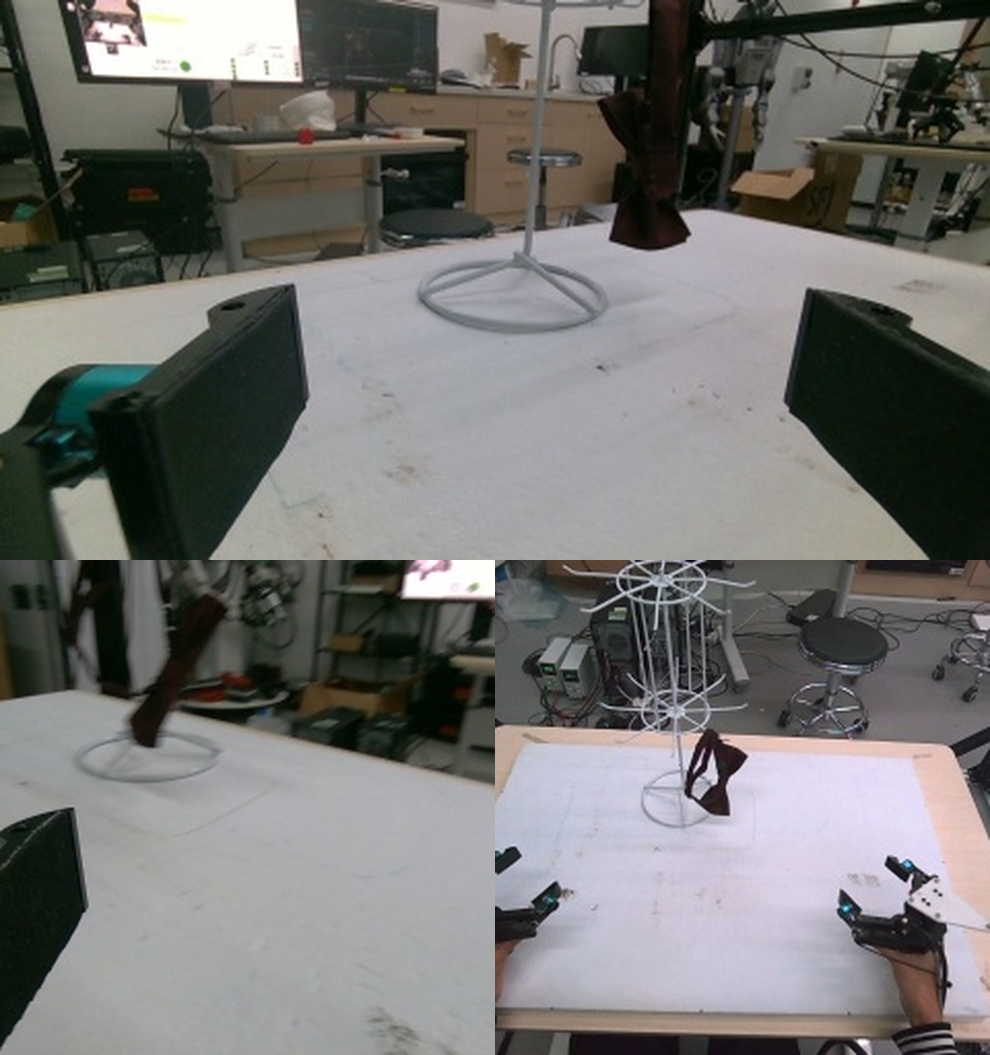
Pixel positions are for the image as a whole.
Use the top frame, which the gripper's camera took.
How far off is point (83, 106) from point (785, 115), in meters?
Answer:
3.886 meters
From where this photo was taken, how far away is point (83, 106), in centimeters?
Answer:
205.9 centimeters
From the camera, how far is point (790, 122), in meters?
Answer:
3.377 meters
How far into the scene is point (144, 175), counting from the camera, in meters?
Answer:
1.882 meters
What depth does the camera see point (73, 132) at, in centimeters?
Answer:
205.9 centimeters
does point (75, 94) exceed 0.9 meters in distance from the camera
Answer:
yes
